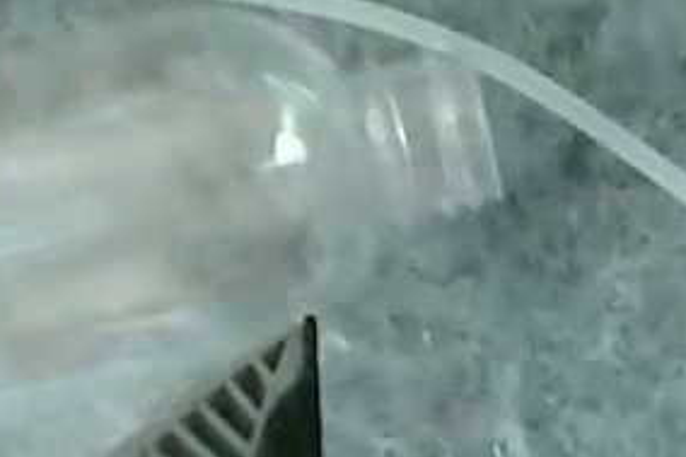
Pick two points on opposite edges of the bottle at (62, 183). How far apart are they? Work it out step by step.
Actual span ≈ 4.0 cm
Opposite edges: (39, 47), (93, 361)
Apparent span = sqrt((93 - 39)^2 + (361 - 47)^2) = 319 px
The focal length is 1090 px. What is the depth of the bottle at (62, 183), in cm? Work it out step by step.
Depth = focal length * actual span / apparent span = 1090 * 4.0 / 319 = 13.7 cm
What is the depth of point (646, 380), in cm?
14.0
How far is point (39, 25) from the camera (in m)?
0.130
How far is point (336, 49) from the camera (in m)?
0.128
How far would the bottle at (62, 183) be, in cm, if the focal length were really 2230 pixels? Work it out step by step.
Depth = focal length * actual span / apparent span = 2230 * 4.0 / 319 = 28.0 cm
